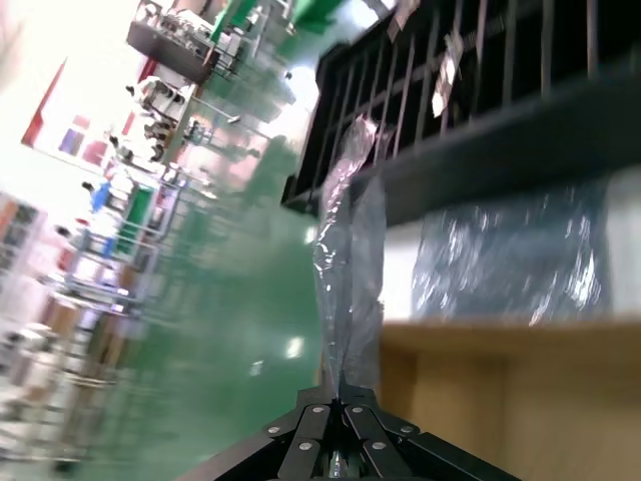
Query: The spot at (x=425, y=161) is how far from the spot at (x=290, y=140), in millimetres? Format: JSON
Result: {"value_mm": 3166}
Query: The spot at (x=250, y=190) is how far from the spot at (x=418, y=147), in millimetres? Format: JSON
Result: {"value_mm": 3579}
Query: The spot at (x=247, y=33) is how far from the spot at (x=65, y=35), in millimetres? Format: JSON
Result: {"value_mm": 3331}
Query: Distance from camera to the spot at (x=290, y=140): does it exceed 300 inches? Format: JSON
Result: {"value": false}
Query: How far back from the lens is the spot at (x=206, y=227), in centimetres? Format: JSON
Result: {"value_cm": 475.0}
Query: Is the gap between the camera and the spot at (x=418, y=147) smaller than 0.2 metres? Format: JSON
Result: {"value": false}
